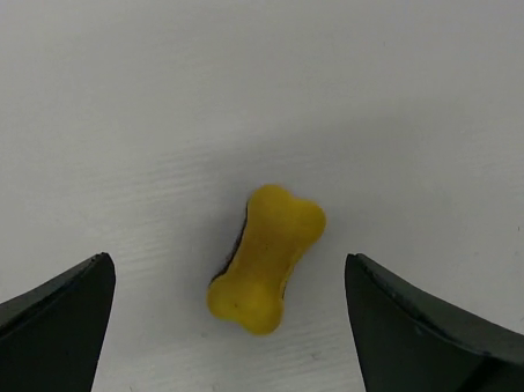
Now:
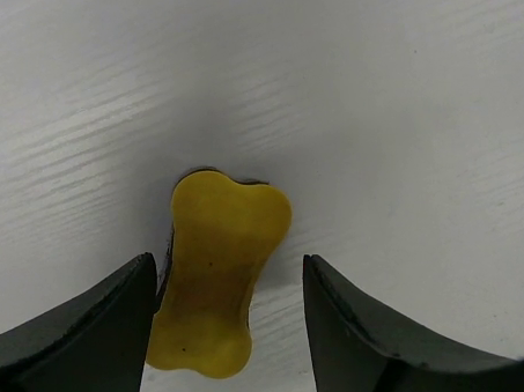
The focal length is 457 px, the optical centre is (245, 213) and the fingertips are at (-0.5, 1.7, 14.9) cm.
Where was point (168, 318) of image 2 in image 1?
[230, 280]
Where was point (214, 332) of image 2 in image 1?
[259, 298]
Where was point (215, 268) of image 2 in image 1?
[269, 251]
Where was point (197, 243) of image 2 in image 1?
[260, 231]
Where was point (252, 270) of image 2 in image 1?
[293, 257]
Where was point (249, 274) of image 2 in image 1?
[290, 260]
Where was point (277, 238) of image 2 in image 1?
[313, 239]
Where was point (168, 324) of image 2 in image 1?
[229, 284]
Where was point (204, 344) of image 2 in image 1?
[250, 305]
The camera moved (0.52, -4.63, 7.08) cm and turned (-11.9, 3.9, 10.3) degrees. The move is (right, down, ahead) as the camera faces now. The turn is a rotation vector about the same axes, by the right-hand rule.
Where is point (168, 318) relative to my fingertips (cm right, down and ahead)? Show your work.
In image 1: (230, 280)
Lens distortion: small
Without the rotation = (230, 280) rotated by (11.9, -3.9, -10.3) degrees = (203, 190)
Shift in y = 190 - 318 = -128 px
Pixels from centre = 190 - 213 = -23 px
Depth = (focal length * move down - pixels from centre * move ahead) / shift = (457 * (-4.63) - (-23) * 7.08) / (-128) = (-2115.91 - (-162.84)) / (-128) = -1953.07 / (-128) = 15.3 cm
Right of the camera = (x - centre x) * depth / focal length = (168 - 245) * 15.3 / 457 = -2.6 cm
Down from the camera = (y - centre y) * depth / focal length = (318 - 213) * 15.3 / 457 = 3.5 cm
From the fingertips = (right, down, depth) - fingertips = (-2.6, 3.5, 15.3) - (-0.5, 1.7, 14.9) = (-2.1, 1.8, 0.4) cm
Between the fingers? maybe
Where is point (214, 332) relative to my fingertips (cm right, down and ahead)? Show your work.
In image 1: (259, 298)
Lens distortion: small
Without the rotation = (259, 298) rotated by (11.9, -3.9, -10.3) degrees = (234, 202)
Shift in y = 202 - 332 = -130 px
Pixels from centre = 202 - 213 = -11 px
Depth = (focal length * move down - pixels from centre * move ahead) / shift = (457 * (-4.63) - (-11) * 7.08) / (-130) = (-2115.91 - (-77.88)) / (-130) = -2038.03 / (-130) = 15.7 cm
Right of the camera = (x - centre x) * depth / focal length = (214 - 245) * 15.7 / 457 = -1.1 cm
Down from the camera = (y - centre y) * depth / focal length = (332 - 213) * 15.7 / 457 = 4.1 cm
From the fingertips = (right, down, depth) - fingertips = (-1.1, 4.1, 15.7) - (-0.5, 1.7, 14.9) = (-0.6, 2.4, 0.8) cm
Between the fingers? no
